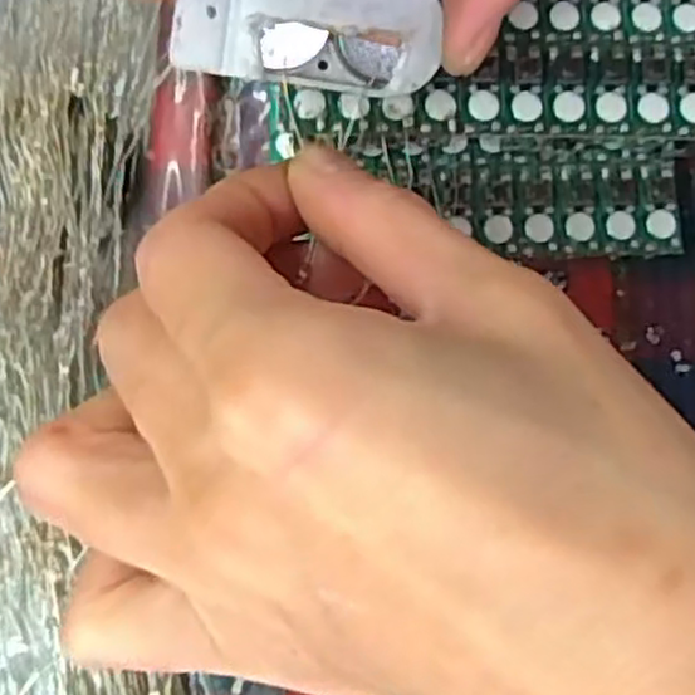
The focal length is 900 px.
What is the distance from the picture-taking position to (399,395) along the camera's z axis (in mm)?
118

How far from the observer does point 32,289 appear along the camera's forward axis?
0.210m

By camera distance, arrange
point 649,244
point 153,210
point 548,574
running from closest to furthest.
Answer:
point 548,574
point 649,244
point 153,210

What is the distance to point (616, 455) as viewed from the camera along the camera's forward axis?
0.399 ft

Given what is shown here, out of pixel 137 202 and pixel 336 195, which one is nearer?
pixel 336 195

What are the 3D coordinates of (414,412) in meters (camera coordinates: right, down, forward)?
(0.009, 0.008, 0.117)

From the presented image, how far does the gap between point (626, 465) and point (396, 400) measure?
3.3 centimetres

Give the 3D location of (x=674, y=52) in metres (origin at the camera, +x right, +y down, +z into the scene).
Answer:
(0.074, -0.066, 0.191)

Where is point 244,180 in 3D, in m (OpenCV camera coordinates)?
(-0.019, -0.031, 0.168)

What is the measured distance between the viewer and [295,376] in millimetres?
117

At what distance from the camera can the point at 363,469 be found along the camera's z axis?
0.386 ft

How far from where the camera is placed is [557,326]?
0.442ft

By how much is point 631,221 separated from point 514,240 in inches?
1.10

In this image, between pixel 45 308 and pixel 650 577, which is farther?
pixel 45 308

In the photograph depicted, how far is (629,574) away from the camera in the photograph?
4.59 inches

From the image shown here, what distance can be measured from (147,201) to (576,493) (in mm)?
142

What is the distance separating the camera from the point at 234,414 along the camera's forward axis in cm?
11.9

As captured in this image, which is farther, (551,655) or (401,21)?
(401,21)

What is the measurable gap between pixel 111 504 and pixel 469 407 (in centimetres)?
6.2

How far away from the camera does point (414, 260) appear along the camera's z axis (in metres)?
0.147

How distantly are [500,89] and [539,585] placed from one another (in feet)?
0.376

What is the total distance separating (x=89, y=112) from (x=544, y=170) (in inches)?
4.30

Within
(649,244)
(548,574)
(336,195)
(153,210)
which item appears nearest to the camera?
(548,574)
